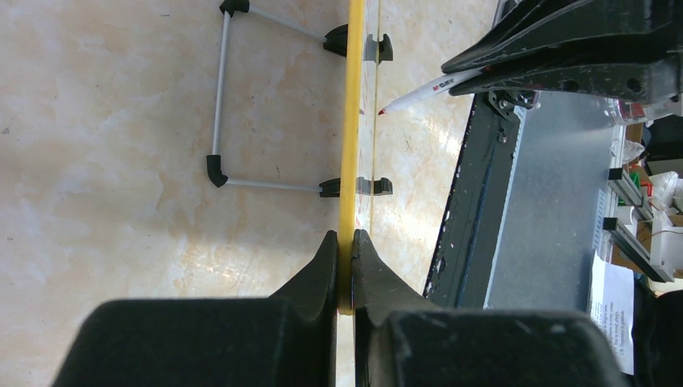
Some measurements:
The straight-line distance between the gripper tips and the white marker is 5.8 inches.
